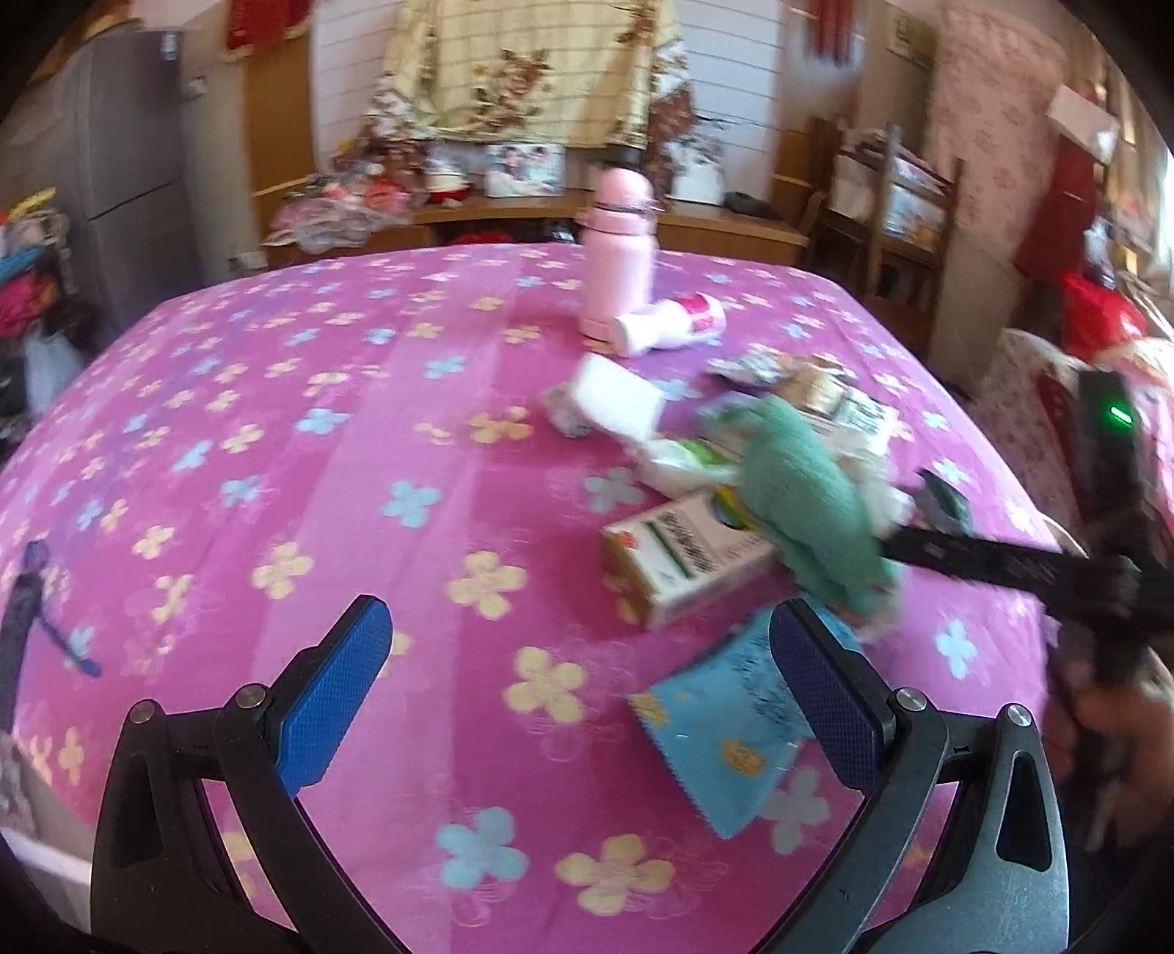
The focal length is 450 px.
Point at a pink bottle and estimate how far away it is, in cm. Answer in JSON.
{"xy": [621, 220], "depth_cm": 35.1}
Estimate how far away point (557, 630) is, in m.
0.215
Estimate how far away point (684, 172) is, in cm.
135.9
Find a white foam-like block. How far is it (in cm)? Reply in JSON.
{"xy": [625, 405], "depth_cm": 28.7}
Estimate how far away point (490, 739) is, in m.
0.172
